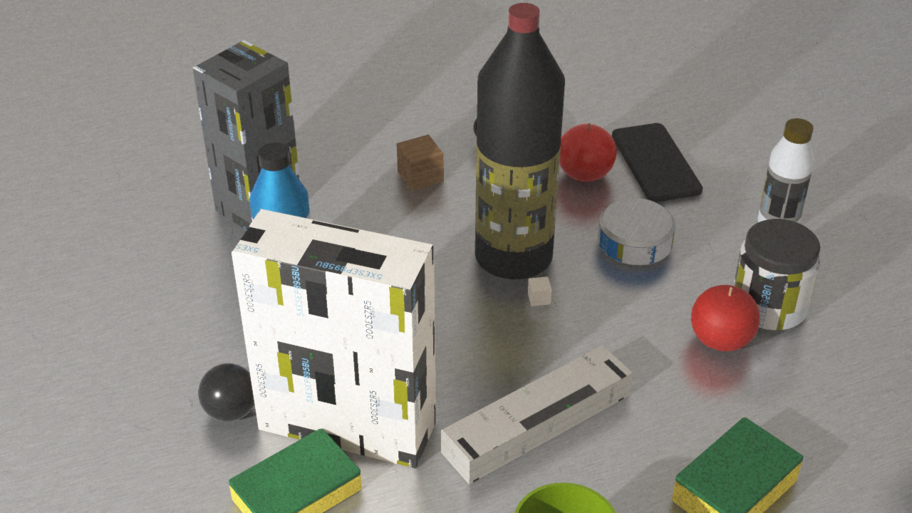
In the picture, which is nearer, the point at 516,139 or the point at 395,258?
the point at 395,258

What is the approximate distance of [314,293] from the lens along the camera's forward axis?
1.082 m

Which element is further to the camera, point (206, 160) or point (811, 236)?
point (206, 160)

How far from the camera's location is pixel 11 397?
1.265 metres

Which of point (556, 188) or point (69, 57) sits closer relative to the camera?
point (556, 188)

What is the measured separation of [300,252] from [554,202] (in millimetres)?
370

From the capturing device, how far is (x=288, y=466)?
1.164 m

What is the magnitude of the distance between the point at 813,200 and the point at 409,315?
0.645m

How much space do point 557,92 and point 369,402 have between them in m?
0.359

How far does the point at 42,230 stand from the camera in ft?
4.780

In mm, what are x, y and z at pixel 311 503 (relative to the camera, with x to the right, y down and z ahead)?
(-129, 221, 1138)

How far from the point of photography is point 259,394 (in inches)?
47.10

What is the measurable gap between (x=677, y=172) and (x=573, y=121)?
0.540ft

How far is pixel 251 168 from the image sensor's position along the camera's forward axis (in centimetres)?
139.2

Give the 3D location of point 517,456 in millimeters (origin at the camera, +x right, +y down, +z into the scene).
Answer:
(59, 190, 1205)

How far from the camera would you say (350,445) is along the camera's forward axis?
1205 mm

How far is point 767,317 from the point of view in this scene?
1.319 metres
